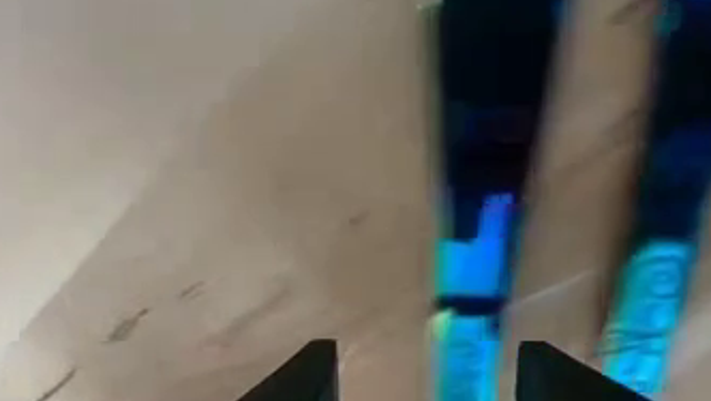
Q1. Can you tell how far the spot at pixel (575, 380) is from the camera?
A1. 87 mm

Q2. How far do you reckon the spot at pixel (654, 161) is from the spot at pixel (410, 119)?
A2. 37 mm

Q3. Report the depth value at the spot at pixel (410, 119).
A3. 103 mm

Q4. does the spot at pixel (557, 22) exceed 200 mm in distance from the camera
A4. no

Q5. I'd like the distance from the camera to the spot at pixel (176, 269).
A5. 118 mm

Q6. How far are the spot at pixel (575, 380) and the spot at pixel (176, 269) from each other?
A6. 67 mm

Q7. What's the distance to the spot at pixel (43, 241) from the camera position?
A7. 118 mm

